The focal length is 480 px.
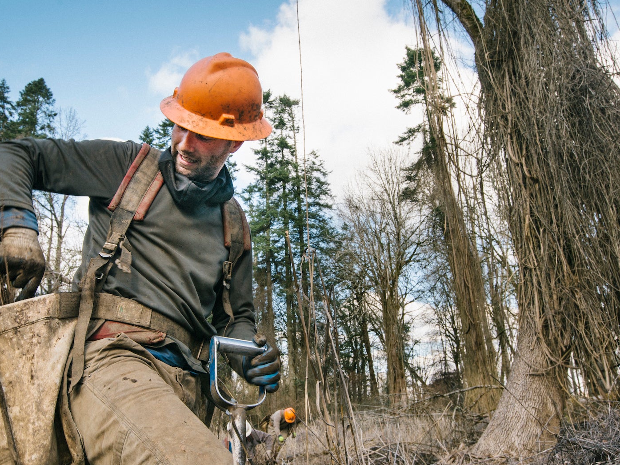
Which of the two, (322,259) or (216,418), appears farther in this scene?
(322,259)

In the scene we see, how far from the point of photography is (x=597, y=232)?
13.6 ft

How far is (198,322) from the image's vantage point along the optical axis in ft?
6.69

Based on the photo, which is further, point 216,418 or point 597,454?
point 216,418

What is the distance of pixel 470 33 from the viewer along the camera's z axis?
5248 millimetres

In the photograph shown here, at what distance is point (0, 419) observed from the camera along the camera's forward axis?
4.79 ft

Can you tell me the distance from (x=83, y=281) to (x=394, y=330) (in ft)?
54.1

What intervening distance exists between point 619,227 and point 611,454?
187cm

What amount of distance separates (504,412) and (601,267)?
1.44 m

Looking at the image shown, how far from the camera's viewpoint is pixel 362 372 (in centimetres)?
1886

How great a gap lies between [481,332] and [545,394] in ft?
8.32

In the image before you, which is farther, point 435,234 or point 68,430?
point 435,234

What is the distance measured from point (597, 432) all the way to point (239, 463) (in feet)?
9.43

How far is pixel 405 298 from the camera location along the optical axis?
18.9m

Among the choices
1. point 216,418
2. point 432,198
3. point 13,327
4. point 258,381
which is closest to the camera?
point 13,327

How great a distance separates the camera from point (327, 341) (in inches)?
72.4

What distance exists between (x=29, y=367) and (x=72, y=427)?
24 cm

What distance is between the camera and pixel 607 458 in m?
2.84

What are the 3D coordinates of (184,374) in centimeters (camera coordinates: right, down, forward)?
(-51, 58, 193)

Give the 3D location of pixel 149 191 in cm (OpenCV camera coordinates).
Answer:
(-69, -17, 202)

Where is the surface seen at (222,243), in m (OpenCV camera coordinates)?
(-0.43, 0.05, 2.30)

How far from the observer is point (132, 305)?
1.79 meters

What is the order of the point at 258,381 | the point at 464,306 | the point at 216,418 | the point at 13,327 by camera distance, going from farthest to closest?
the point at 464,306 → the point at 216,418 → the point at 258,381 → the point at 13,327
